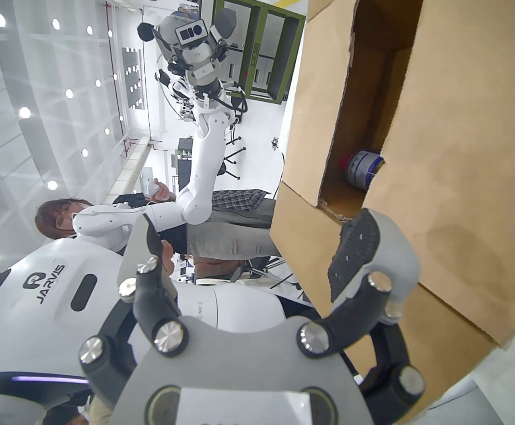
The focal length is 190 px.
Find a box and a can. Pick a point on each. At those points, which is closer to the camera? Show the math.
Box: pixel (413, 80), depth: about 12.6 cm
Can: pixel (360, 167), depth: about 29.0 cm
Depths: 12.6 < 29.0
Closer: box
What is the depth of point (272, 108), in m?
2.15
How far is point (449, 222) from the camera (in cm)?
11.2
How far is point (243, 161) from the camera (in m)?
3.25
